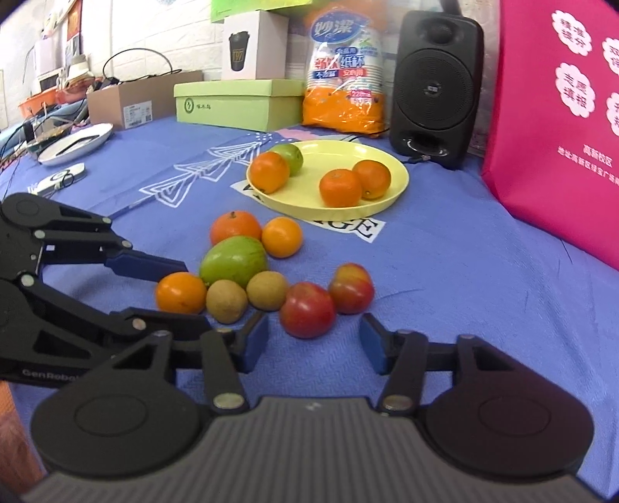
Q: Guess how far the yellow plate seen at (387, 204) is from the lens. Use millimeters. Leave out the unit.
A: 270
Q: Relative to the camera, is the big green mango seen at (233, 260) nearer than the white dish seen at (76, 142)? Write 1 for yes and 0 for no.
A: 1
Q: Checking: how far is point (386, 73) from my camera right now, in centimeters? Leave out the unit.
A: 42.8
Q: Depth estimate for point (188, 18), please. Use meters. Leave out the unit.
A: 0.574
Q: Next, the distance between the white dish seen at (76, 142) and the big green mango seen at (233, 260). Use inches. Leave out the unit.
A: 27.0
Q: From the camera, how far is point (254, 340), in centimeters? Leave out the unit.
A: 10.3
